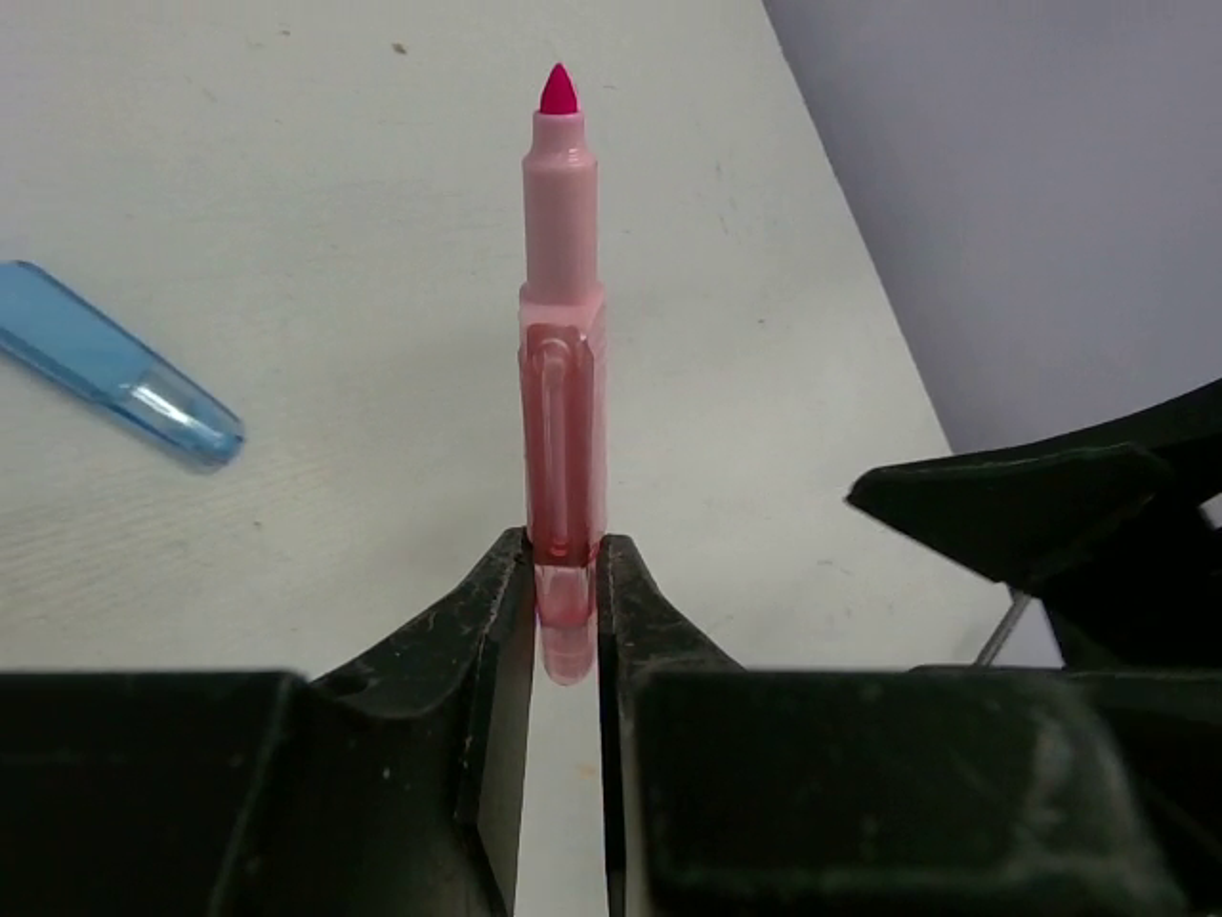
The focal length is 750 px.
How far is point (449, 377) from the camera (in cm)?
32.9
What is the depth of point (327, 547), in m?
0.28
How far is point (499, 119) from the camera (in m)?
0.39
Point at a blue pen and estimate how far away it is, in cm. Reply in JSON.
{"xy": [52, 329], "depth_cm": 22.5}
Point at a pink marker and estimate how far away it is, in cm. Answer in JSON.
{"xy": [562, 358], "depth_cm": 11.2}
